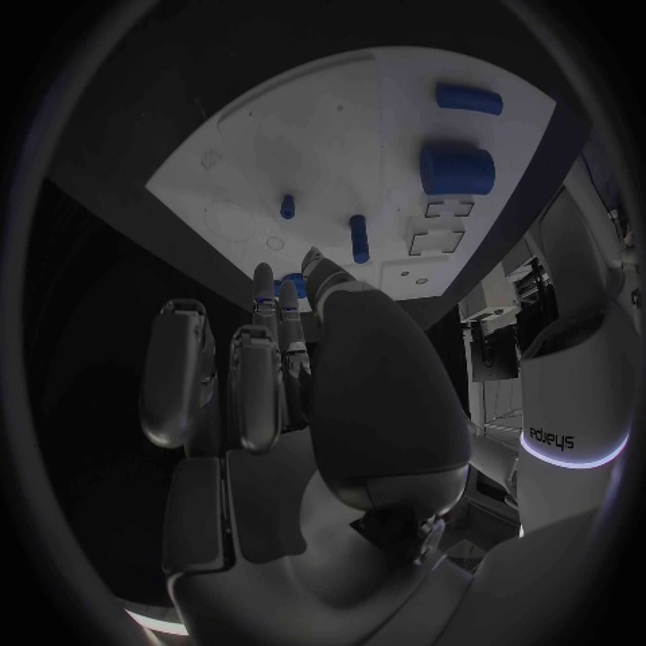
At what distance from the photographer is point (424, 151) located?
0.11 m

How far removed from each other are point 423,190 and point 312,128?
0.404 feet

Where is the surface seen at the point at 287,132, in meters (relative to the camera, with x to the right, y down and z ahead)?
(-0.022, -0.104, 0.097)

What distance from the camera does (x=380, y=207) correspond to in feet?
0.53

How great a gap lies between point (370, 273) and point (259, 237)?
0.18 m

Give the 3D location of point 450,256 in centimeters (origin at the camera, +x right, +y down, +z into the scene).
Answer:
(21.0, -8.5, 23.8)

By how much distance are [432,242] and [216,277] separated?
0.35m

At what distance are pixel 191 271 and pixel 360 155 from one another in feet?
0.99

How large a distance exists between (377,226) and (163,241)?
0.948ft

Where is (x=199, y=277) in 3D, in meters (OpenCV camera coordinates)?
(-0.224, -0.067, 0.293)

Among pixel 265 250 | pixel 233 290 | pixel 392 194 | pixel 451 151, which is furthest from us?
pixel 233 290

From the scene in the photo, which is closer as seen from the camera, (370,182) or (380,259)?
(370,182)

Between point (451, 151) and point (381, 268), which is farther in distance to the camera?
point (381, 268)

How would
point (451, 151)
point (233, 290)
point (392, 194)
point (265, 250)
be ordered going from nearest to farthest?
point (451, 151)
point (392, 194)
point (265, 250)
point (233, 290)

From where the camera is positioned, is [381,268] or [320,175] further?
[381,268]

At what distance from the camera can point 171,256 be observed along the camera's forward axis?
22.5cm

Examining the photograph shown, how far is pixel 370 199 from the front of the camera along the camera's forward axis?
0.15 m

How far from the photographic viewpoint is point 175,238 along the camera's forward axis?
19.4 centimetres

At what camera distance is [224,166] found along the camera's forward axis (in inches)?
4.89

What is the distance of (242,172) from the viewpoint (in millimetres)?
122

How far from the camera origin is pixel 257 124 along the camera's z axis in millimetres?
89

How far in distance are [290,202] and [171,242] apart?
19.5 cm

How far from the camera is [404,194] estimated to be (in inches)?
6.14
